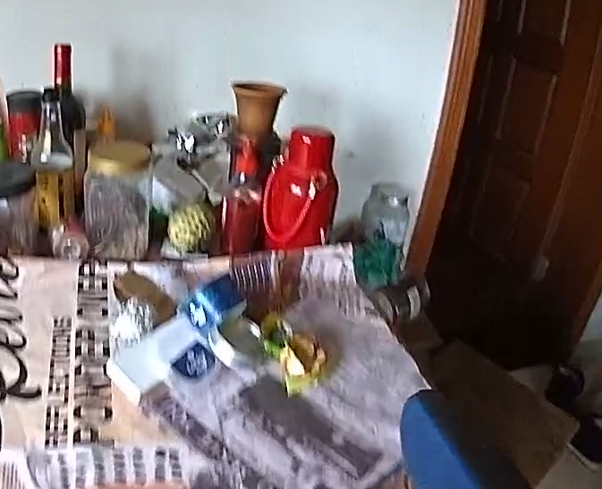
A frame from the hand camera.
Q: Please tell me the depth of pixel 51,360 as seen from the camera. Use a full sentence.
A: Pixel 51,360 is at a depth of 559 millimetres.
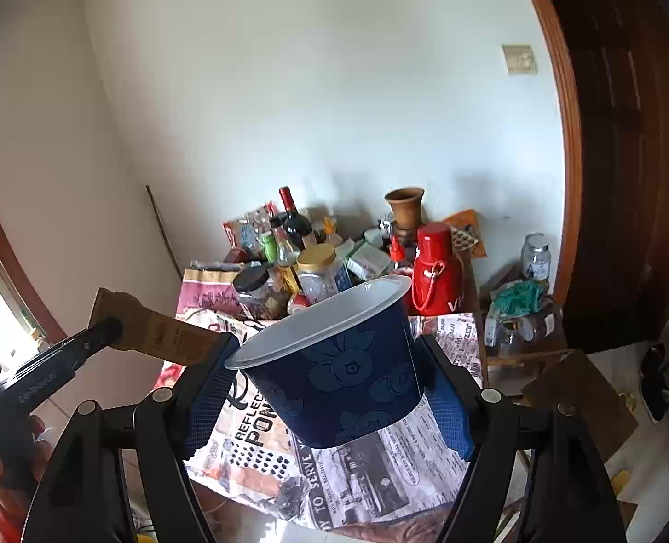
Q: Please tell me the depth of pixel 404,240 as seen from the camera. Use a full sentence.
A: Pixel 404,240 is at a depth of 569 millimetres.
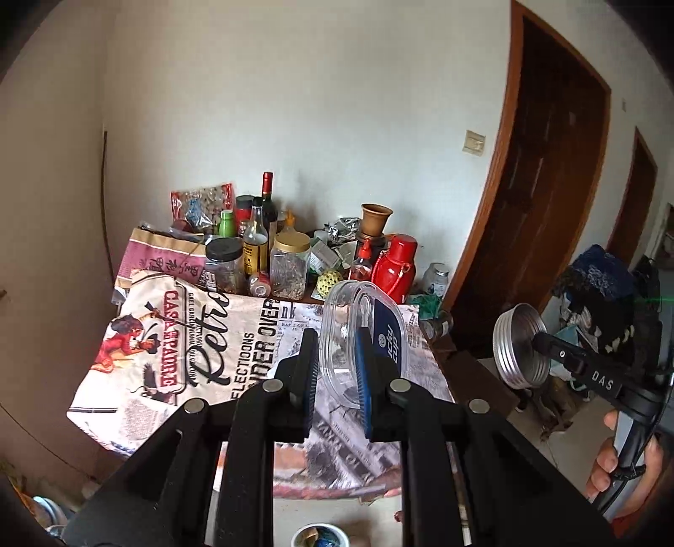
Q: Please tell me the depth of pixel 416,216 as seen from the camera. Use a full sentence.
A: Pixel 416,216 is at a depth of 917 millimetres.
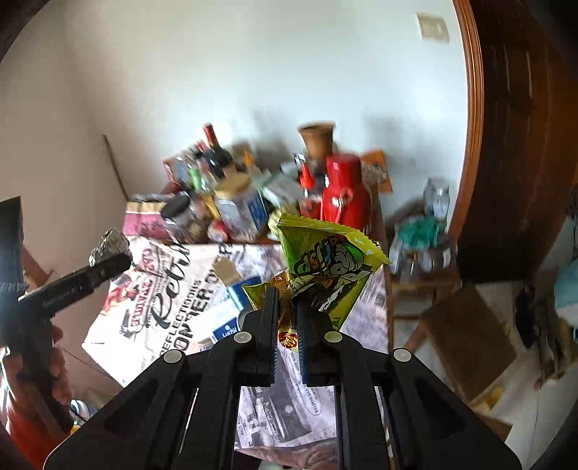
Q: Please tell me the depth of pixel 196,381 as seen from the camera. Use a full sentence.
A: Pixel 196,381 is at a depth of 63 millimetres.
